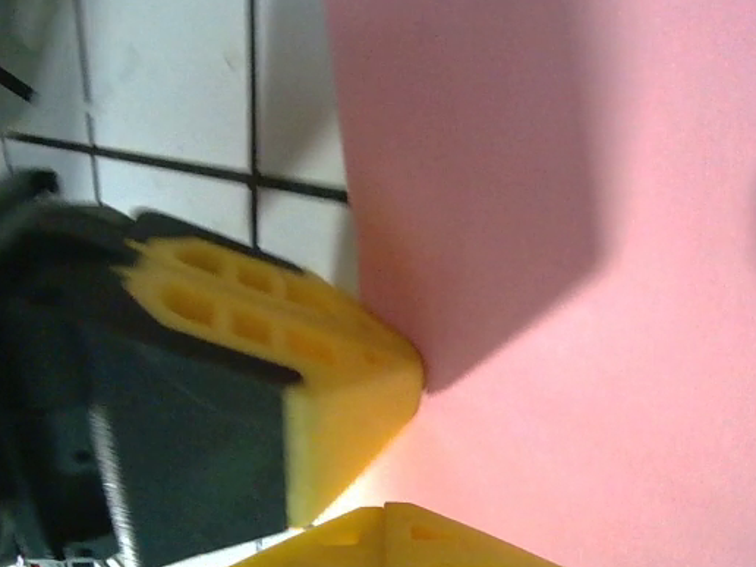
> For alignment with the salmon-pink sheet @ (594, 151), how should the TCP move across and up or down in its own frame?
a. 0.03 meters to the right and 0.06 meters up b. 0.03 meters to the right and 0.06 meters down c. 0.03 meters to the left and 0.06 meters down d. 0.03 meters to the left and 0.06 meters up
a.
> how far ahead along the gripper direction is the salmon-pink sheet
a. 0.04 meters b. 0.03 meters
b.
